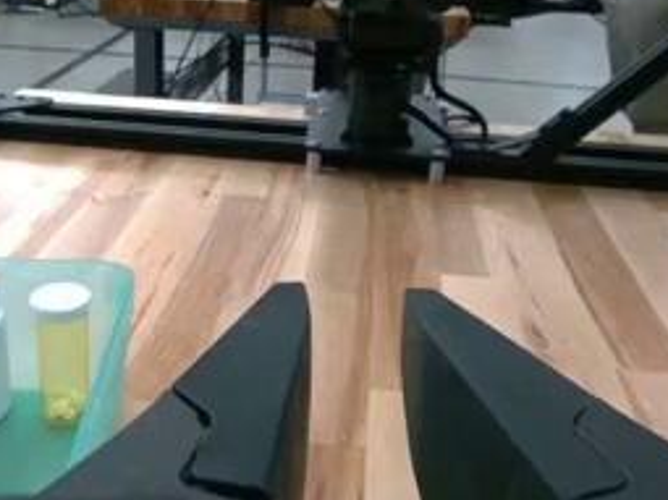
Taking depth into account, the point at (417, 239) and the point at (1, 56) are 448.2 cm apart.
Going straight from the point at (533, 77) to the point at (509, 197) covers 330.7 cm.
The distance from the point at (242, 278) to the point at (365, 134) is 25.5 cm.
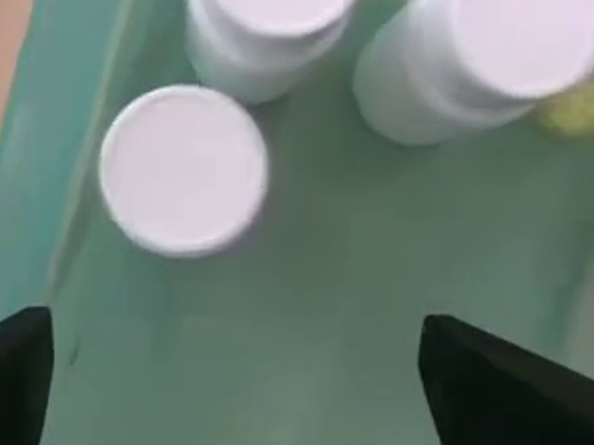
Taking depth into account, the point at (516, 185) and the point at (177, 231) are 13.2 cm apart.
Going straight from the point at (478, 189) to the point at (21, 287) covers 15.3 cm.
The distance from the point at (11, 233) to the point at (255, 419) is 10.1 cm.
